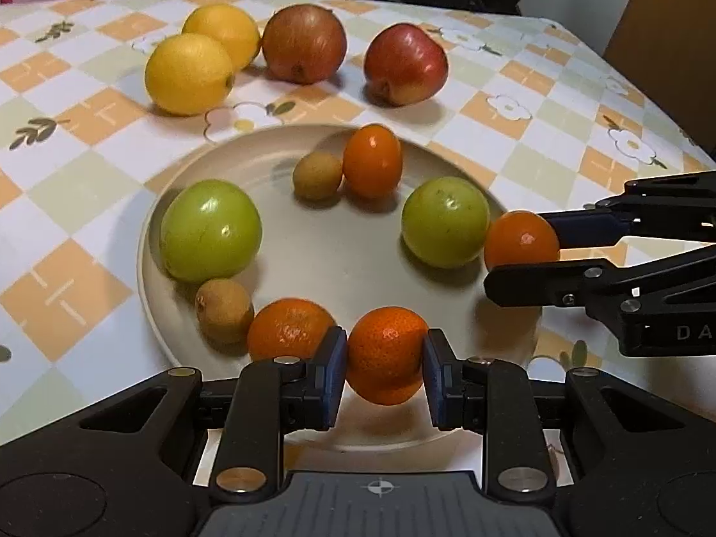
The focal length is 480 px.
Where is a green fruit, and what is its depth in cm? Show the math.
Pixel: (211, 230)
Opposite edges: (199, 181), (218, 277)
Apparent span = √((218 - 199)² + (277 - 181)²) = 98 px
Physical span ≈ 4.3 cm
Distance = focal length × physical span / apparent span = 480 × 4.3 / 98 = 21.1 cm
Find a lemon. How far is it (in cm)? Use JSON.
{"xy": [190, 75], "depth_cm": 27.5}
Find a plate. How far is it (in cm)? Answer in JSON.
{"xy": [339, 253], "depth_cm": 25.3}
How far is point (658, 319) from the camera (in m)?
0.136
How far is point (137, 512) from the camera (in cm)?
4.9
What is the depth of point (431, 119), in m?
0.371
